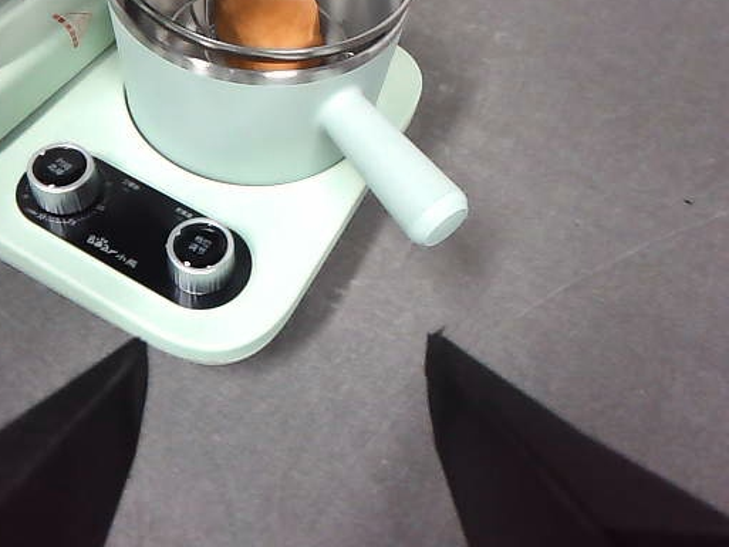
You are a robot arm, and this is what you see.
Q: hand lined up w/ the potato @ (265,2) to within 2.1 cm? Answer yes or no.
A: No
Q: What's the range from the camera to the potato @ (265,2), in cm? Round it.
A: 32 cm
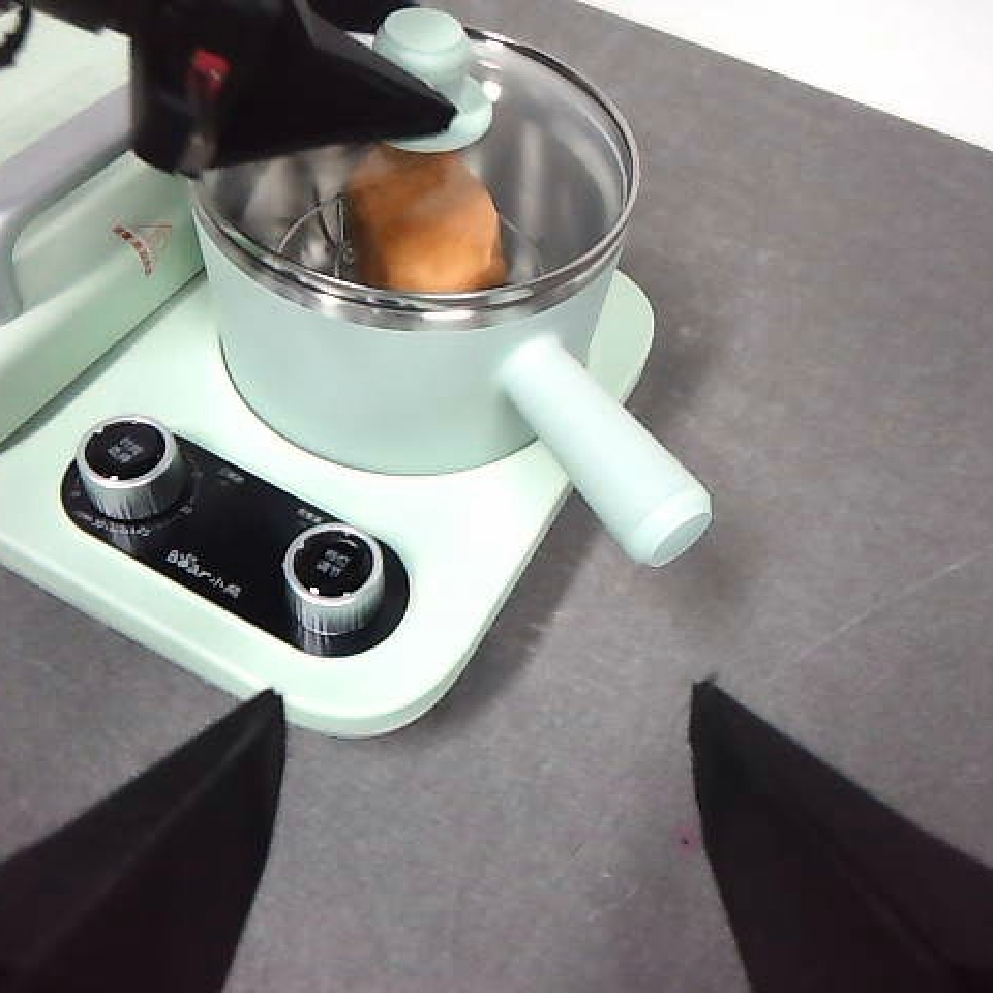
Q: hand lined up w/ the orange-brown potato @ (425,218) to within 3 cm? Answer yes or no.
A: No
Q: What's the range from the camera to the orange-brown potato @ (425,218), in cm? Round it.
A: 32 cm
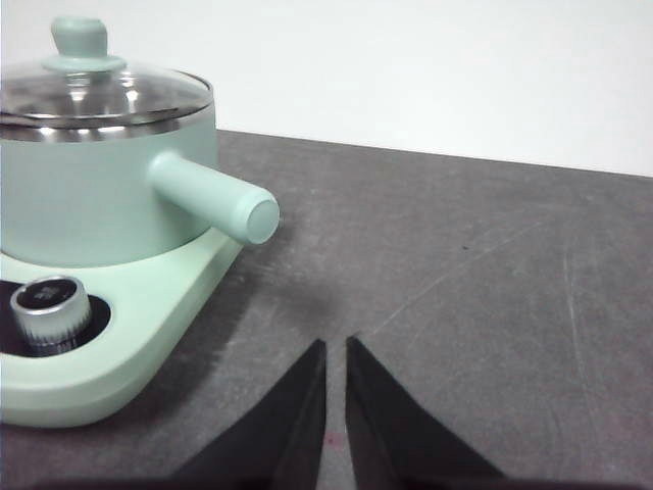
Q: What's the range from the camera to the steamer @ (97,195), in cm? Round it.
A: 27 cm
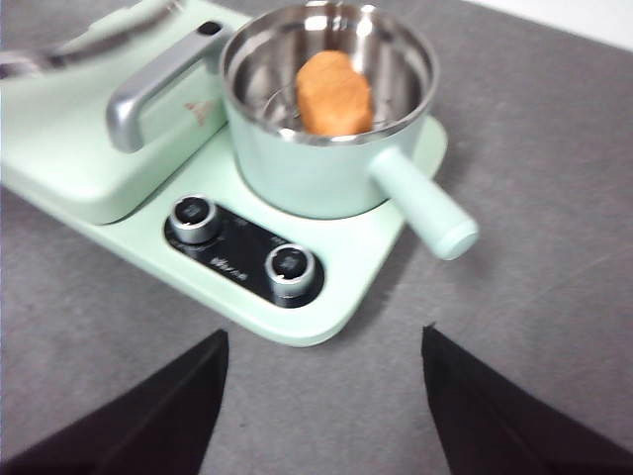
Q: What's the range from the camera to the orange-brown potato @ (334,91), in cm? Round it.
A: 32 cm
